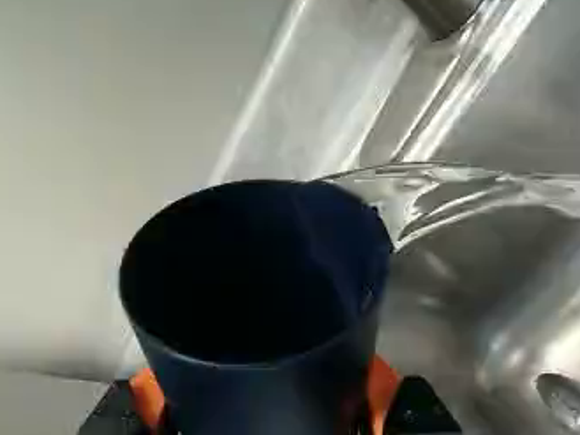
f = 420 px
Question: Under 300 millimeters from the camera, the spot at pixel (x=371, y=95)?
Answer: No

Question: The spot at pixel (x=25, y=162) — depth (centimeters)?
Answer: 38.9 centimeters

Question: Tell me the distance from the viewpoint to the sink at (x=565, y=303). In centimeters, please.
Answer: 38.0 centimeters

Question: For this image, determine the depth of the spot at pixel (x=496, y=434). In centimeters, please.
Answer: 35.4 centimeters

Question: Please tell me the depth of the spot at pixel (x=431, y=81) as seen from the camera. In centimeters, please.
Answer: 33.7 centimeters

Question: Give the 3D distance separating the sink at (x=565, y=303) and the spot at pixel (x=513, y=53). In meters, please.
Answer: 0.219 meters

